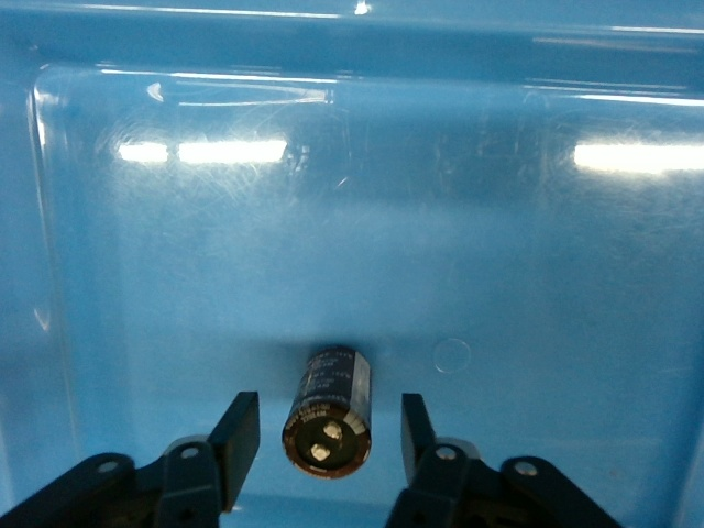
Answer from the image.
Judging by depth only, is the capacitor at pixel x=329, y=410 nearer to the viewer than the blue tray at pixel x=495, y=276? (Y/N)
Y

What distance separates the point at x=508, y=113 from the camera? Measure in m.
0.16 metres

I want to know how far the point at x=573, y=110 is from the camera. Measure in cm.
16 centimetres

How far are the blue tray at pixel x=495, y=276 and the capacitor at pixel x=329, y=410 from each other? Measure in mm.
86 millimetres

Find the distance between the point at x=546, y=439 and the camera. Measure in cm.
19 centimetres

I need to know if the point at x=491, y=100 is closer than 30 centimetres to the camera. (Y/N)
Y

